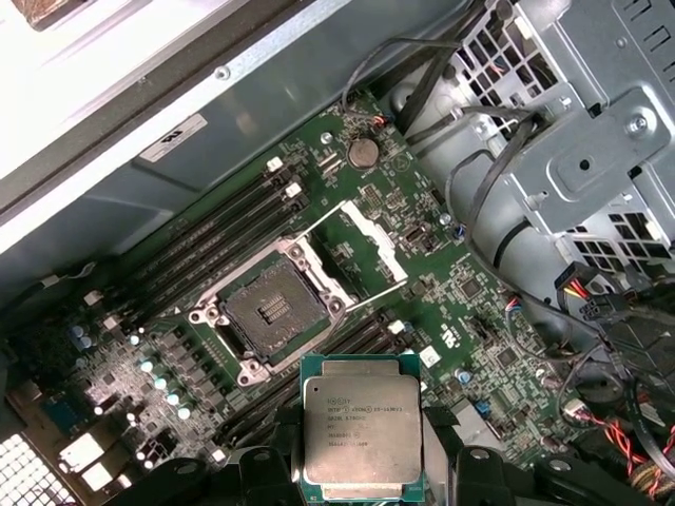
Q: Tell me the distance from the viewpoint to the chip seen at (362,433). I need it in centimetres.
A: About 14.4 centimetres.
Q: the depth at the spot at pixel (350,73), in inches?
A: Approximately 10.1 inches.
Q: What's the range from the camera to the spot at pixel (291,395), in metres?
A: 0.294 metres, roughly.
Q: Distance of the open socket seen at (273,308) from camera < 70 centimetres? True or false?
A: True.
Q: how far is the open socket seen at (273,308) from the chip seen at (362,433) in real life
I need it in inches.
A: The distance is about 6.2 inches.
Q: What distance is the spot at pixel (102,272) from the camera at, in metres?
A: The camera is 0.282 metres from the spot at pixel (102,272).
